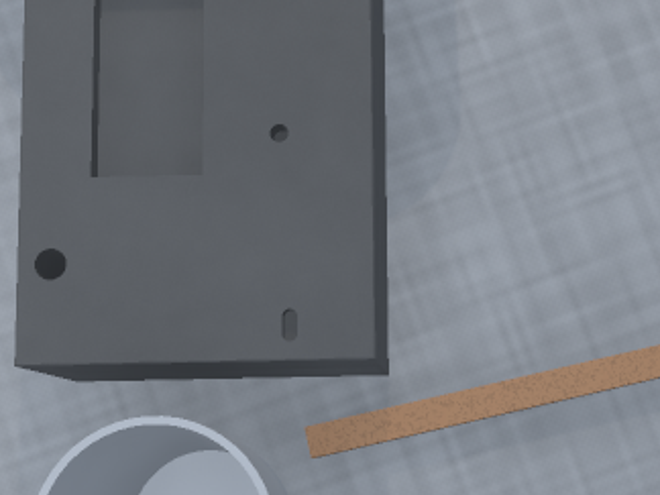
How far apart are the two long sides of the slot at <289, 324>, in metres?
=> Around 0.005 metres
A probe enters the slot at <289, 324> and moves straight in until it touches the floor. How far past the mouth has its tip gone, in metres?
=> Around 0.005 metres
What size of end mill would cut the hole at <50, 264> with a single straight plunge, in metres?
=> Around 0.010 metres
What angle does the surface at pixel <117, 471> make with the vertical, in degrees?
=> Around 5 degrees
